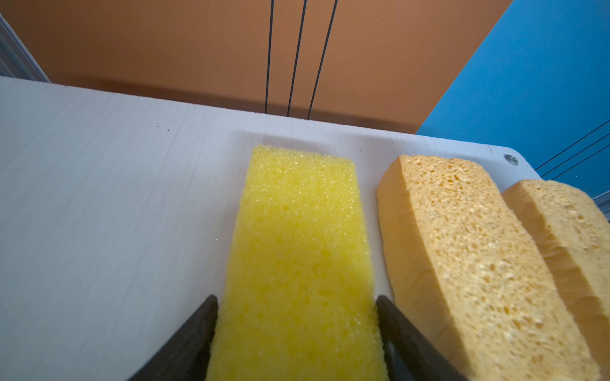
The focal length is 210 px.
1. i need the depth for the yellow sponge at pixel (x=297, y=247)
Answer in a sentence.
Measured from the camera, the yellow sponge at pixel (x=297, y=247) is 9.8 centimeters away.
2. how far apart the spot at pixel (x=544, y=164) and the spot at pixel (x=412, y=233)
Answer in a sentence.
A straight line from the spot at pixel (x=544, y=164) to the spot at pixel (x=412, y=233) would be 60.1 centimeters long.
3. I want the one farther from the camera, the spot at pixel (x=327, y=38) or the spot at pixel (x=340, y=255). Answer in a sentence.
When the spot at pixel (x=327, y=38) and the spot at pixel (x=340, y=255) are compared by camera distance, the farther is the spot at pixel (x=327, y=38).
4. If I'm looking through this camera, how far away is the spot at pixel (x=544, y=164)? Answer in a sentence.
The camera's distance to the spot at pixel (x=544, y=164) comes out to 46.4 centimeters.
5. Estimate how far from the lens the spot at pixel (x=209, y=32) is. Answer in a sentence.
The camera sees the spot at pixel (x=209, y=32) at a depth of 27.0 centimeters.
